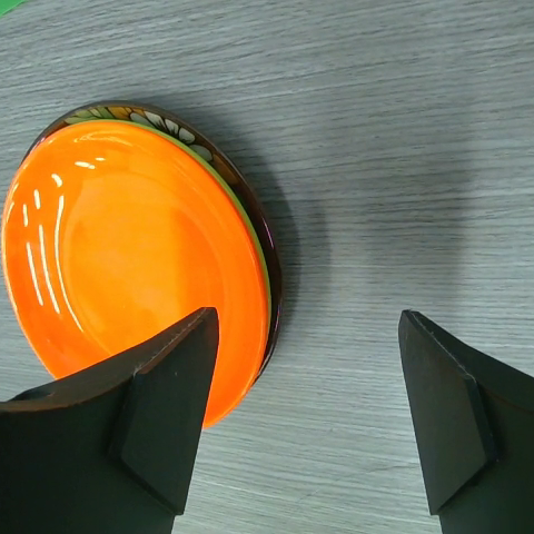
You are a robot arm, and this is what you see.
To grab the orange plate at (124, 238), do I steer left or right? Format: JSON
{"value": "left"}
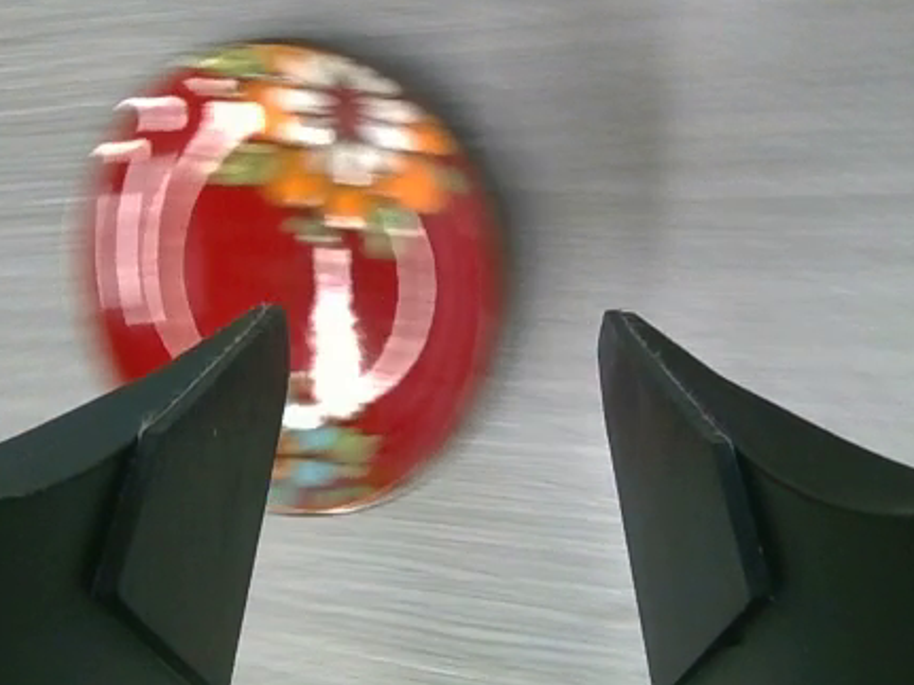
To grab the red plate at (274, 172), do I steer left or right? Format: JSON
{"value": "left"}
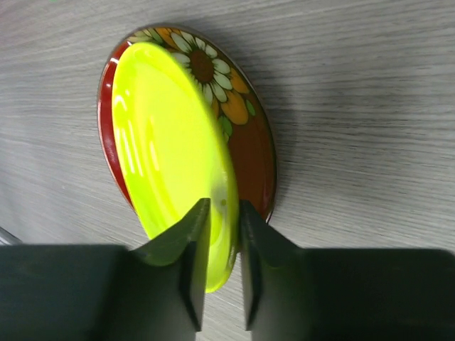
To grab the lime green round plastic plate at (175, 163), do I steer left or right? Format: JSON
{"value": "left"}
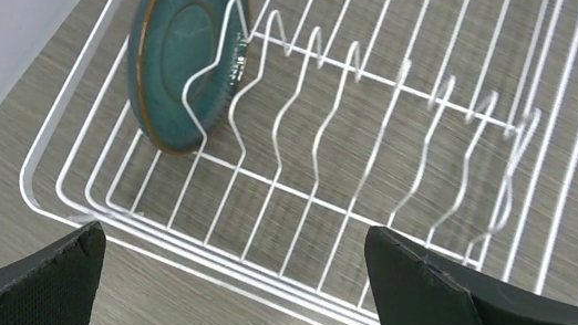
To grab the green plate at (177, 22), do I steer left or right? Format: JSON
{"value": "left"}
